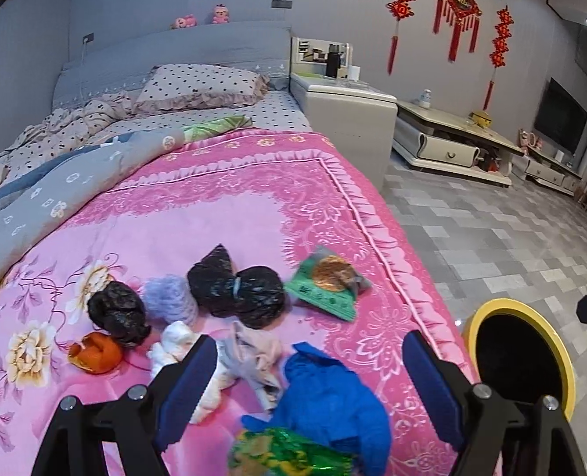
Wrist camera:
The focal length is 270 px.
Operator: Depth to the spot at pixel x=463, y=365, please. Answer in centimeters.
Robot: It's 23.0 cm away.
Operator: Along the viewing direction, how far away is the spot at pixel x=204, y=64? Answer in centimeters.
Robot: That's 147.7 cm.
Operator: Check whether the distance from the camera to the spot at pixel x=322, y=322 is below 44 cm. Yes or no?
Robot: yes
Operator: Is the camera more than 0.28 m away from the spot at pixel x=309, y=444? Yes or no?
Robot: no
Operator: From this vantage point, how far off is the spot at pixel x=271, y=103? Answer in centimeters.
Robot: Roughly 132.9 cm.
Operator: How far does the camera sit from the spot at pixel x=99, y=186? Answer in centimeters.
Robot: About 51.1 cm from the camera.
